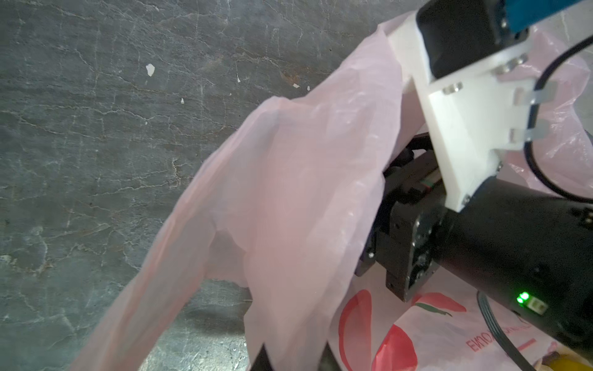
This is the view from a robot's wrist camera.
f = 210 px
So how far away from us is the surface at 222,86 in this picture, in centimetres?
19.1 cm.

How much farther than the surface at 202,76 is the surface at 324,12 from the camera, in centimetres?
6.4 cm.

What's the range from the camera to the surface at 240,104, in centimetres?
19.4 cm.

Work out how far the surface at 216,344 is from the camera's viewpoint. (Unit: centimetres)
15.3 cm.

Let me know the depth of the surface at 237,102. (Unit: centimetres)
19.3 cm.

Where along the depth axis is the surface at 492,147, counting from the camera, in centimetres?
9.0 cm.

How much distance lies between the surface at 240,104 and the surface at 202,76, point to point, in centimetres?
3.9 cm.

